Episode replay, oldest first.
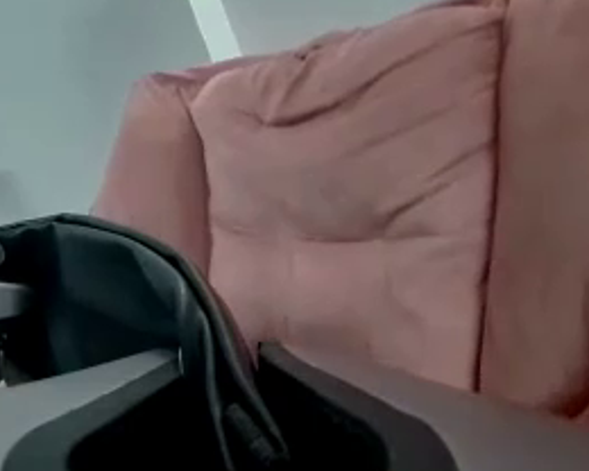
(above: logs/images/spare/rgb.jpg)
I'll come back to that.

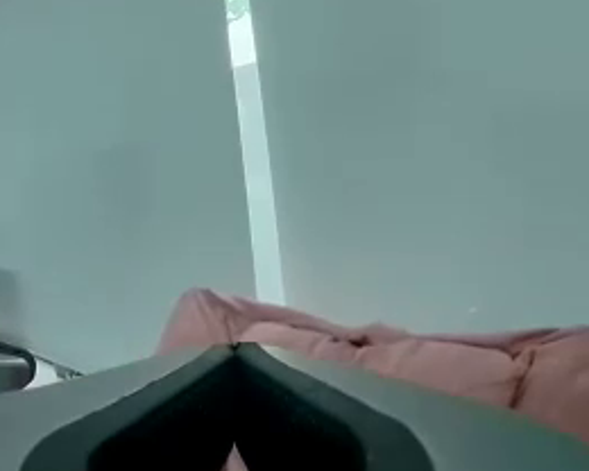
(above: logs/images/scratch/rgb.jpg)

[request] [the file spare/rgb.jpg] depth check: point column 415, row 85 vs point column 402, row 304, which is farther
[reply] Point column 402, row 304.
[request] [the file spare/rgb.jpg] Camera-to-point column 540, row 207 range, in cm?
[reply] About 22.6 cm.
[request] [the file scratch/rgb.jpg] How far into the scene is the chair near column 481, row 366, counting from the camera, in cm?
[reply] About 37.4 cm.
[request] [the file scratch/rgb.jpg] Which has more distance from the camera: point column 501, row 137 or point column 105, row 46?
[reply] Point column 105, row 46.
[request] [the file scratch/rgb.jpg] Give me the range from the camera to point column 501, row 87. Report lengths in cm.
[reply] About 50.5 cm.
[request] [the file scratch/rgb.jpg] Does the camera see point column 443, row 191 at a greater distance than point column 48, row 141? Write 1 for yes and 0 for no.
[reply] 0
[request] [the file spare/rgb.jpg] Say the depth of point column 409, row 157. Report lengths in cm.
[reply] About 30.8 cm.
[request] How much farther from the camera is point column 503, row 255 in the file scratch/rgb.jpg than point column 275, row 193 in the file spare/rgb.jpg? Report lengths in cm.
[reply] 17.7 cm.
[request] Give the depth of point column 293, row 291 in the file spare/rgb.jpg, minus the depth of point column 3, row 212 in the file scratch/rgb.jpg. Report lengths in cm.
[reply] -47.2 cm.
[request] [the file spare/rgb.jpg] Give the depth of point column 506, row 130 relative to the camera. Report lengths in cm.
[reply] About 26.1 cm.
